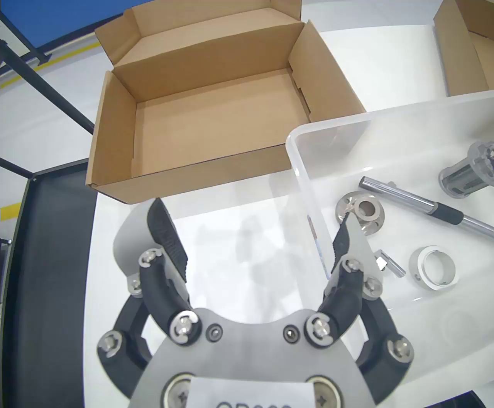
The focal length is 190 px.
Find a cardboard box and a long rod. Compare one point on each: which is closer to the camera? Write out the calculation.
Cardboard box: at (206, 91), depth ≈ 32.2 cm
Long rod: at (419, 203), depth ≈ 21.2 cm
Depths: 21.2 < 32.2
Closer to the camera: long rod
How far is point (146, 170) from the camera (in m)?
0.28
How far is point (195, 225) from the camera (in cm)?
24.5
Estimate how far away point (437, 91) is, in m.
0.27
